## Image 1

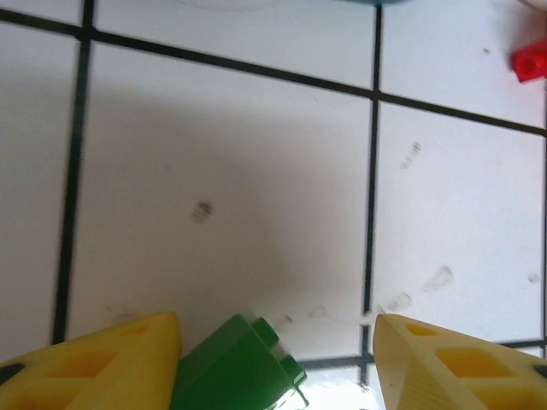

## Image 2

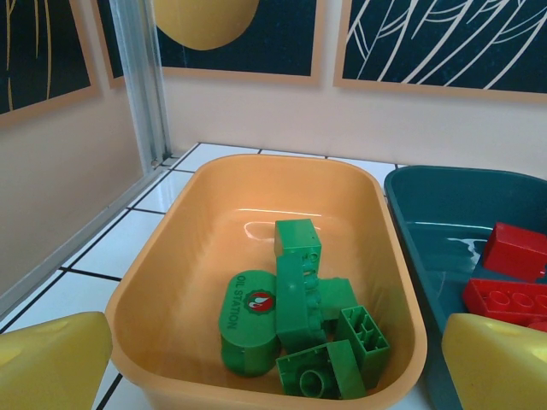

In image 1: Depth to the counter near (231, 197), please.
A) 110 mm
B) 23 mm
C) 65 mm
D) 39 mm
A) 110 mm

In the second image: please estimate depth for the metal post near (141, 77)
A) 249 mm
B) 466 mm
B) 466 mm

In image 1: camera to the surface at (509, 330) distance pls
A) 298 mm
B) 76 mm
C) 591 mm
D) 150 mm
D) 150 mm

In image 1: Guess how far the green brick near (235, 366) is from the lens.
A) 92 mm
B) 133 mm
A) 92 mm

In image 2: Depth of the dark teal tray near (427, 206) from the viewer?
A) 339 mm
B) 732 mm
A) 339 mm

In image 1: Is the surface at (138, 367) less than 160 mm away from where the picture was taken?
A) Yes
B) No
A) Yes

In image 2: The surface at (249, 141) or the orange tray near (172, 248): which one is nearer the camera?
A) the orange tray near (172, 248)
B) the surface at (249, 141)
A) the orange tray near (172, 248)

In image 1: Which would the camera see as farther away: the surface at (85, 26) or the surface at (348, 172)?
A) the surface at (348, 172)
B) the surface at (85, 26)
A) the surface at (348, 172)

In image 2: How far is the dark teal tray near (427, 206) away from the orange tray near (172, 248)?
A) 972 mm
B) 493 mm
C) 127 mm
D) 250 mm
D) 250 mm

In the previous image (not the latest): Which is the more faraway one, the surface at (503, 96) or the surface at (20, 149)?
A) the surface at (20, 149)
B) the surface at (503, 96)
B) the surface at (503, 96)

